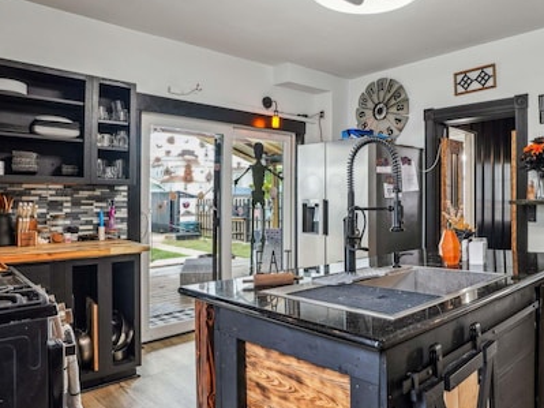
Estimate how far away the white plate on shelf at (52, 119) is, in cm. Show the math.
Opposite edges: (35, 117), (72, 120)
Real size ≈ 26.1 cm
Size in the image = √((72 - 35)² + (120 - 117)²) = 37 px
Focal length ≈ 450 px
Distance from the camera = focal length × real size / size in the image = 450 × 26.1 / 37 = 317.4 cm
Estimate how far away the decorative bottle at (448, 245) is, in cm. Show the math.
Opposite edges: (449, 228), (449, 267)
Real size ≈ 19.3 cm
Size in the image = 267 - 228 = 39 px
Distance from the camera = focal length × real size / size in the image = 450 × 19.3 / 39 = 222.7 cm
